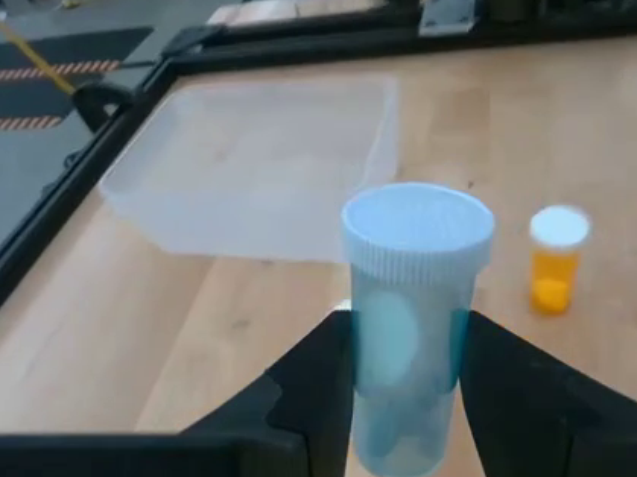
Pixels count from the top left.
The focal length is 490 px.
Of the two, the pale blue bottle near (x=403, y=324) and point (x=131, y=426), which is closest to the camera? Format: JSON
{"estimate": "pale blue bottle near (x=403, y=324)"}

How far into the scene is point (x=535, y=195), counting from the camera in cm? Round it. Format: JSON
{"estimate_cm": 32}

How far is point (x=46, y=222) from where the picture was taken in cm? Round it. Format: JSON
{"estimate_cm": 42}

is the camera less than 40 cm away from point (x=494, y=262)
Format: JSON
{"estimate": true}

